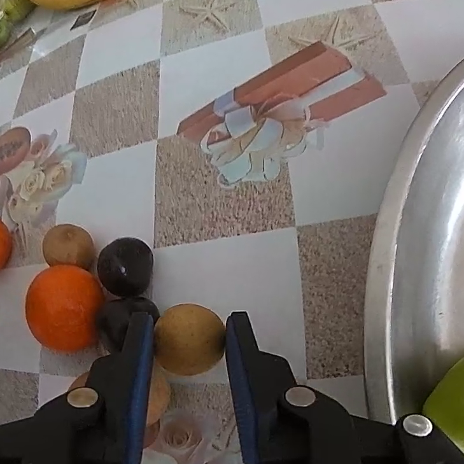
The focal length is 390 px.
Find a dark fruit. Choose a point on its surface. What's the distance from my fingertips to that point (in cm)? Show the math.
Where the fingertips would meet: at (187, 331), depth: about 12.9 cm
Dark fruit: at (124, 261), depth: about 16.5 cm
Forward = object depth - fingertip depth = 16.5 - 12.9 = 3.6 cm
Right of the fingertips: about -2.7 cm
Down from the fingertips: about -2.0 cm
Total distance = sqrt(forward^2 + right^2 + down^2) = sqrt(3.6^2 + (-2.7)^2 + (-2.0)^2) = 4.9 cm
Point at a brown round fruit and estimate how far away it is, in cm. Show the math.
Location: (188, 333)
Edges: (189, 303), (189, 375)
Span in pixels = 375 - 303 = 72 px
Real span: about 2.5 cm
Distance from the camera = focal length * real span / span in pixels = 390 * 2.5 / 72 = 13.5 cm
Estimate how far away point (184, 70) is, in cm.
22.0
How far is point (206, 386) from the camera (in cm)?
15.0
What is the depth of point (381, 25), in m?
0.172
